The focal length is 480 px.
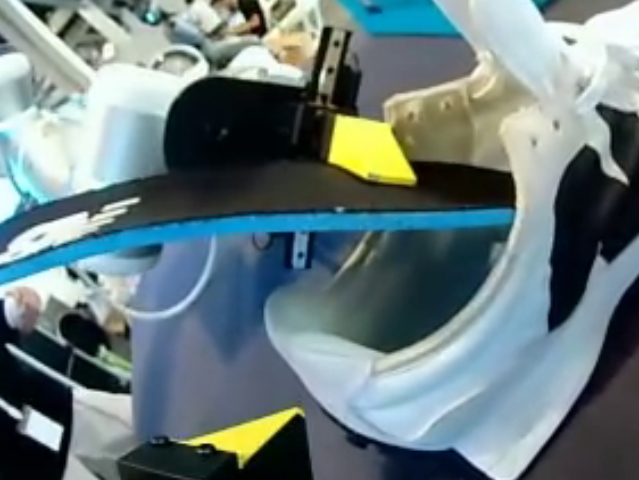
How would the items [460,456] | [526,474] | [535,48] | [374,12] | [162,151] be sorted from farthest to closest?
[374,12]
[162,151]
[460,456]
[526,474]
[535,48]

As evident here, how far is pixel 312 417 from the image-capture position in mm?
320

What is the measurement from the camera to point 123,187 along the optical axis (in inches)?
7.22

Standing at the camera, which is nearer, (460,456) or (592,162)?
(592,162)

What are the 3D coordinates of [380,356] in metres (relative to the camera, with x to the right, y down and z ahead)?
(0.020, 0.039, 0.158)

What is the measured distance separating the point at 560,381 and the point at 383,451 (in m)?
0.122

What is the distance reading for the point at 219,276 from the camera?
0.597 meters

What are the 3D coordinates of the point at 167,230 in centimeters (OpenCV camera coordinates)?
(-4.3, -0.2, 12.8)

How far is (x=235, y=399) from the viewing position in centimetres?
41.4

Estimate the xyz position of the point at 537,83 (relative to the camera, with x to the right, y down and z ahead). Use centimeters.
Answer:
(7.2, -5.5, 14.5)

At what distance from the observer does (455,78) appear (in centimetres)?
42.3

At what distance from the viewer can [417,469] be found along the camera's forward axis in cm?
23.0

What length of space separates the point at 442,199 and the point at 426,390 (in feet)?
0.216

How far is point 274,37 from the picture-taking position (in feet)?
8.348

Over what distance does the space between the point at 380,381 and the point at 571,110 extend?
0.119 meters

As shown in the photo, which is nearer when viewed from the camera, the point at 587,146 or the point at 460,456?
the point at 587,146

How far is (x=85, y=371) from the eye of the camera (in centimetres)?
300.1

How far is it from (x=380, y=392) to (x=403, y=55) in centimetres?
49.1

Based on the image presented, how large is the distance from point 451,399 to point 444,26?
1.456ft

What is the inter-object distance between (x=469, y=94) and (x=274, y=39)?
259.2cm

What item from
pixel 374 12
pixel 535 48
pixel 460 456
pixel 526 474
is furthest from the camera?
pixel 374 12

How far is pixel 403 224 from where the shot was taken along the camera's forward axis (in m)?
0.139

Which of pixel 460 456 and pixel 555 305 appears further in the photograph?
pixel 460 456
